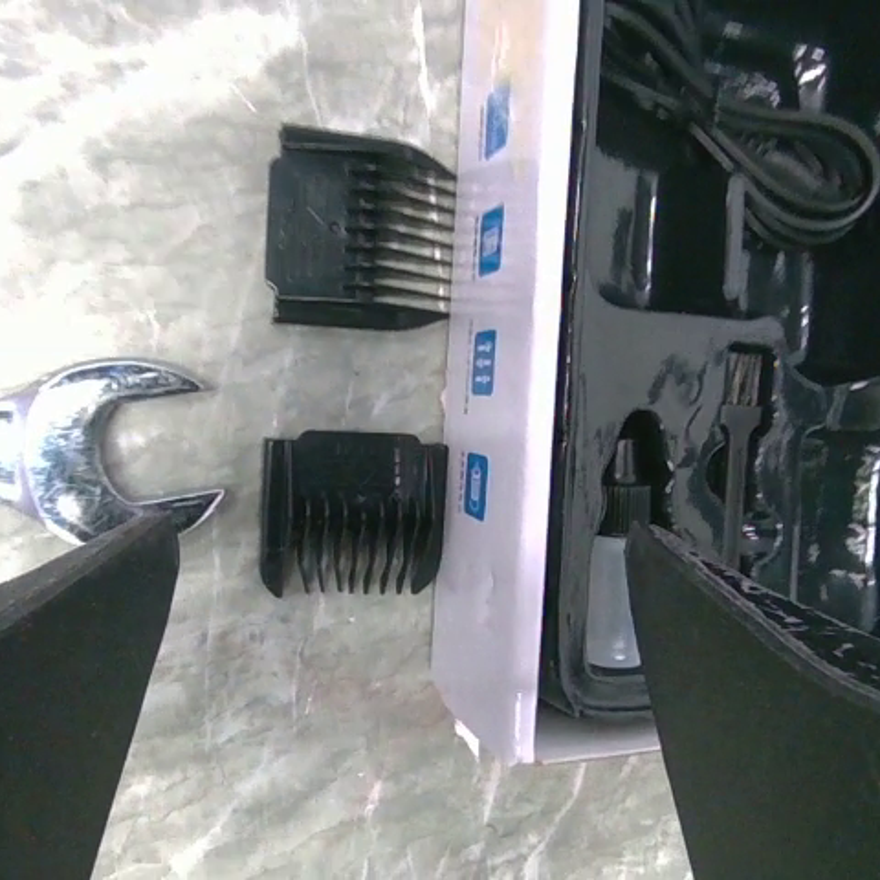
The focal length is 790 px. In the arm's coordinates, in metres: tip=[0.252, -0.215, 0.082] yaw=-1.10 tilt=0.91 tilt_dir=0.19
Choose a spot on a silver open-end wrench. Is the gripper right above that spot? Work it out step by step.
Silver open-end wrench: pixel (8, 450)
Spot straight below the gripper: (329, 506)
Offset right in the image ~ -0.075 m
Offset up in the image ~ 0.015 m
Image right, in the arm's axes = (cos(yaw), sin(yaw)) = (cos(-1.10), sin(-1.10)) = (0.454, -0.891)
Image up, in the arm's axes = (-sin(yaw), cos(yaw)) = (0.891, 0.454)
Move = offset right * image right + offset up * image up = -0.075 * (0.454, -0.891) + 0.015 * (0.891, 0.454) = (-0.021, 0.074) m
Target = tip + move = (0.252, -0.215) + (-0.021, 0.074) = (0.231, -0.141) m
Distance to move = sqrt((-0.021)**2 + 0.074**2) = 0.077 m
Lined up (within 0.02 m)? 0.077 >= 0.02, so no
